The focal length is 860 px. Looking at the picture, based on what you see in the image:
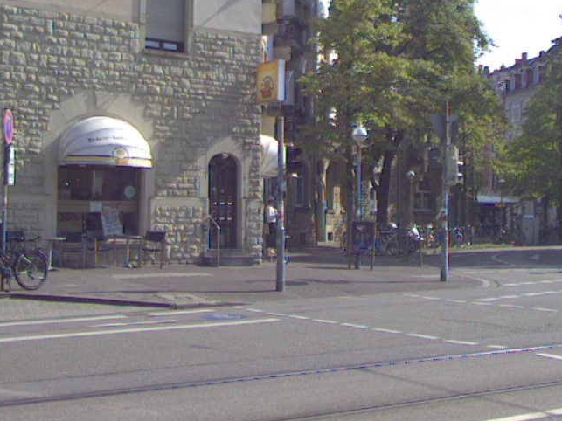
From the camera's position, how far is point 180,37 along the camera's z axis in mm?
21668

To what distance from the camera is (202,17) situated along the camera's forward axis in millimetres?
21903

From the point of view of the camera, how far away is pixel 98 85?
20.3 m

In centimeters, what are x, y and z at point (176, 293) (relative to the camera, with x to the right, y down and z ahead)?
(-187, 141, 1527)

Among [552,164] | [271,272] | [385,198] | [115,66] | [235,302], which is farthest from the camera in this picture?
[552,164]

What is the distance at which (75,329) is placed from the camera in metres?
10.8

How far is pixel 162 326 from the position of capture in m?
11.3

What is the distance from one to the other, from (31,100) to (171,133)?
3.68 metres

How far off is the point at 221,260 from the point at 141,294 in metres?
6.63

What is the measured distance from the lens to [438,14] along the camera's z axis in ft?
124

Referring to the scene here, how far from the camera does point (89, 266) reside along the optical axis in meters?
18.4

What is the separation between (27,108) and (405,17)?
823 inches

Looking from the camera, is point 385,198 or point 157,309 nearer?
point 157,309

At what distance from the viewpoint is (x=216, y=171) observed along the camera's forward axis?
25485 mm

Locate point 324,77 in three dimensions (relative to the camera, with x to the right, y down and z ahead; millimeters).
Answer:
(1381, -4221, 28411)

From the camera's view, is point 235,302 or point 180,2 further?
point 180,2

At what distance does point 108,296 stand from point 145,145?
6945 millimetres

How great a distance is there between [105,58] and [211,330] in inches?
450

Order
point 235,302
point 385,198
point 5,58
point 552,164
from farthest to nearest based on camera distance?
point 552,164 → point 385,198 → point 5,58 → point 235,302

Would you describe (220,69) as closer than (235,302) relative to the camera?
No

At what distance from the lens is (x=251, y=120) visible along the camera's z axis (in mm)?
22760

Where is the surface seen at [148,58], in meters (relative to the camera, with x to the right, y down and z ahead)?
(-3.32, -3.64, 21.02)

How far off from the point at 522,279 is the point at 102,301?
9.78 metres
